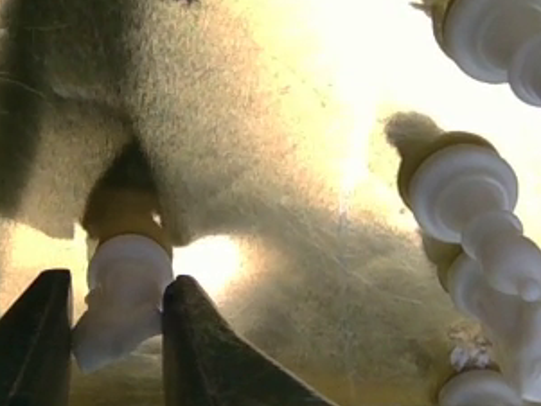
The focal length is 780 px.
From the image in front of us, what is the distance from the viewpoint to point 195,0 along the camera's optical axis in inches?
5.47

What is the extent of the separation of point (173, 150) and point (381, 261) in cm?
5.0

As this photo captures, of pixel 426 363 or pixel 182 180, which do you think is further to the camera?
pixel 426 363

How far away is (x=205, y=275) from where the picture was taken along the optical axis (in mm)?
166

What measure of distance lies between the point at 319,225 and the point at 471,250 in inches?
1.24

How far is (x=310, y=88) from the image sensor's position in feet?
0.49

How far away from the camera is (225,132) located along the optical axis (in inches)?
5.95

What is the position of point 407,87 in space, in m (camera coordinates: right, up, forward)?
(0.025, 0.022, 0.151)

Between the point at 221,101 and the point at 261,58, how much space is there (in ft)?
0.04

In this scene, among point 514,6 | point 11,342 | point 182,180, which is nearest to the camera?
point 11,342

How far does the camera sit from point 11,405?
82 mm

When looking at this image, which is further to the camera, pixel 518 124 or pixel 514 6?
pixel 518 124

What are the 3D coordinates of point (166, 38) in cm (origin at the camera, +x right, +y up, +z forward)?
(-1.9, 3.0, 14.1)

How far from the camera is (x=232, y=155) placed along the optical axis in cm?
15.4

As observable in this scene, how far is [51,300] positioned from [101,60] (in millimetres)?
47

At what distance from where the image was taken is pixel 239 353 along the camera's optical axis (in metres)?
0.10

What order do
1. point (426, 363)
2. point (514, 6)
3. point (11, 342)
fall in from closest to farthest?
point (11, 342)
point (514, 6)
point (426, 363)

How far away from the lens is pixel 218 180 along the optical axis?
0.511 ft

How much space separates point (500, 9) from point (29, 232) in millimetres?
97

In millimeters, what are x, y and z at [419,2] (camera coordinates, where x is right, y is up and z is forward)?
(26, 36, 144)

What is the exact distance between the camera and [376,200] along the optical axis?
162 mm
